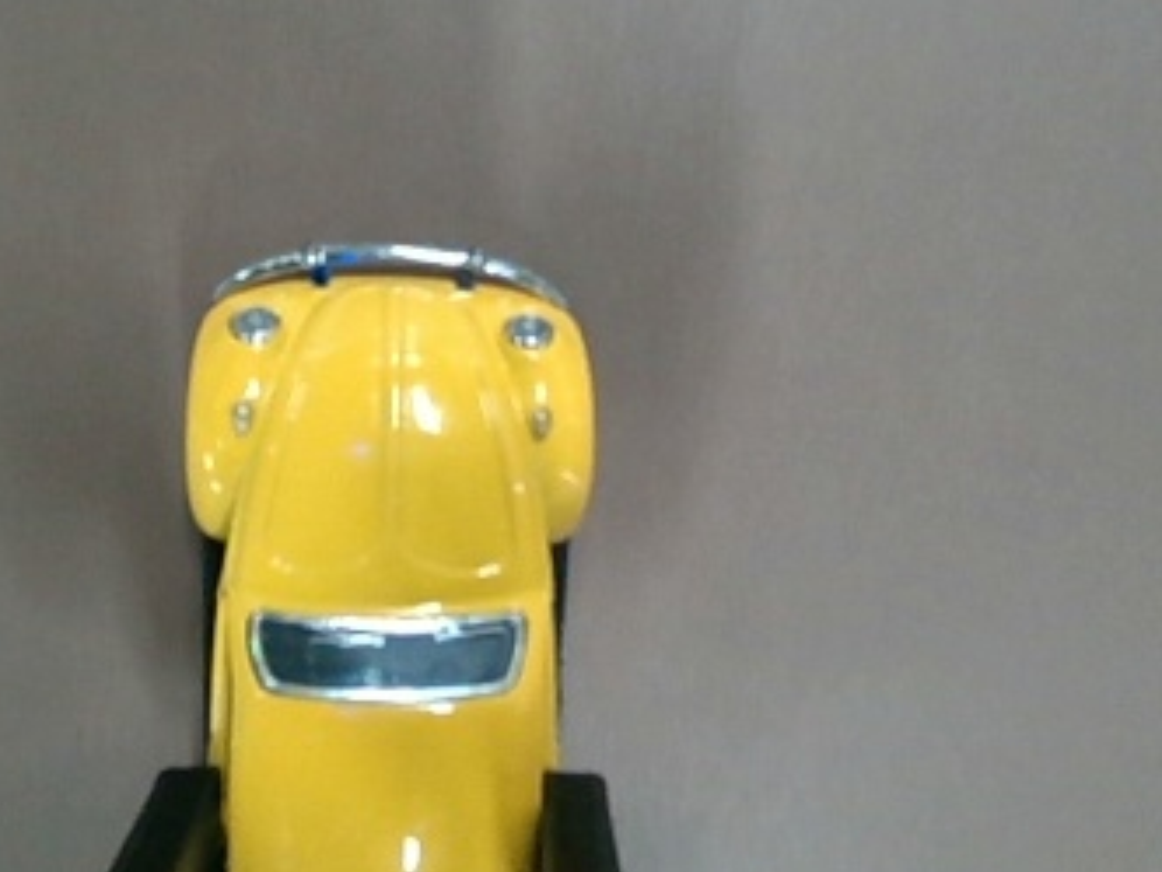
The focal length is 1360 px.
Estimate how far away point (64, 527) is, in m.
0.171
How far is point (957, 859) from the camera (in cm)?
18.2
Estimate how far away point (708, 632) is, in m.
0.175
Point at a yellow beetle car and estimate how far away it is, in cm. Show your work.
Position in the image: (386, 390)
Edges: (211, 677), (558, 677)
Apparent span = 558 - 211 = 347 px
Physical span ≈ 3.8 cm
Depth = focal length * physical span / apparent span = 1360 * 3.8 / 347 = 14.9 cm
